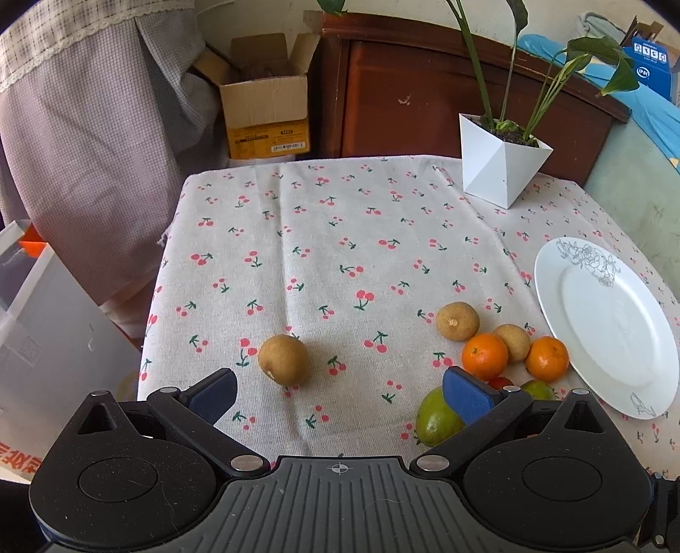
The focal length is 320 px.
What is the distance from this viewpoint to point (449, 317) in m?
0.189

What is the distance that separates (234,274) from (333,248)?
79 mm

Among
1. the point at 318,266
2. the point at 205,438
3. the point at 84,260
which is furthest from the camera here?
the point at 84,260

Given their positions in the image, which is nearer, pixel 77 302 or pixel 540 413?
pixel 540 413

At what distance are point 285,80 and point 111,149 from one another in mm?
249

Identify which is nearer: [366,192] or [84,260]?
[366,192]

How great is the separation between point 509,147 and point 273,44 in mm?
557

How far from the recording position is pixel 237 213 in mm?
265

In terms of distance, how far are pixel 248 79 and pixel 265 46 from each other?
12.0 cm

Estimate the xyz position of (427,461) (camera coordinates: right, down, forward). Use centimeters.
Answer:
(1.9, 3.7, 6.1)

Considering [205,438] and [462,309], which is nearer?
[205,438]

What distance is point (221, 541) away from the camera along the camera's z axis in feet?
0.122

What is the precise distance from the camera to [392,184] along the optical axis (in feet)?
1.057

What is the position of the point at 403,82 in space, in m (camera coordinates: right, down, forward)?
(0.066, -0.225, 0.279)

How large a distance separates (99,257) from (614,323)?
63.5cm

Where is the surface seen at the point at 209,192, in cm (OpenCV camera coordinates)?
(-13.1, -10.1, 28.5)

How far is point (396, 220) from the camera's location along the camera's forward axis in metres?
0.280

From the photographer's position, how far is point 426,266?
24.5 cm

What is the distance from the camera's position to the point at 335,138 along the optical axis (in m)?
0.338

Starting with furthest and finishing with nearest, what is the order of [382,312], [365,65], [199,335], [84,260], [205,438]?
[84,260], [365,65], [382,312], [199,335], [205,438]

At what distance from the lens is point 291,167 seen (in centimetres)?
32.4

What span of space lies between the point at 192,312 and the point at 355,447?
134mm

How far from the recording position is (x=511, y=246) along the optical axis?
0.270 m
